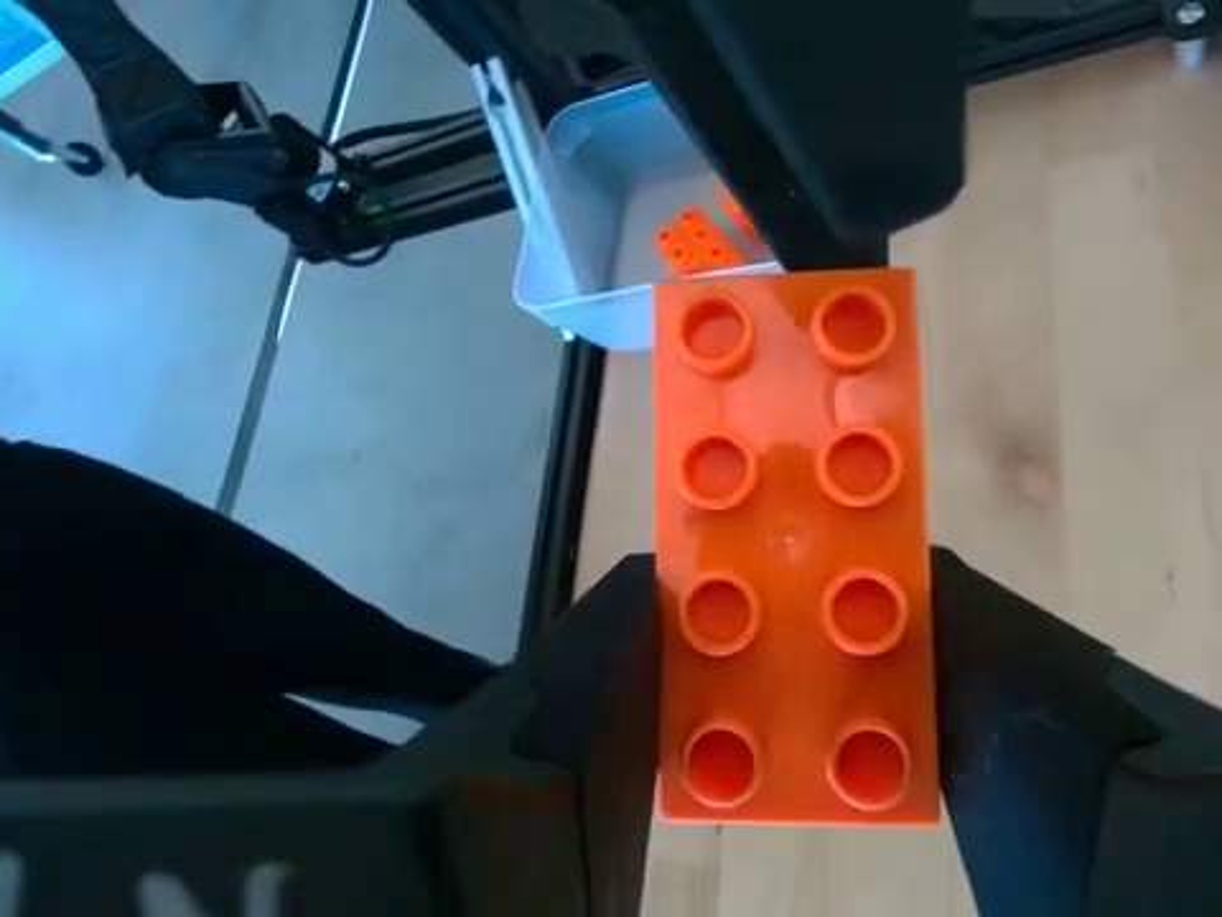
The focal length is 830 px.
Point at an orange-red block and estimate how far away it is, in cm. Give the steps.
Location: (800, 747)
Edges: (790, 277), (799, 822)
Apparent size = √((799 − 790)² + (822 − 277)²) = 545 px
True size ≈ 6.4 cm
Distance = focal length × true size ÷ apparent size = 830 × 6.4 ÷ 545 = 9.7 cm
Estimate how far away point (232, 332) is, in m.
2.209
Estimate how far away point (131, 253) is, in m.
2.634
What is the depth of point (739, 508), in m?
0.098
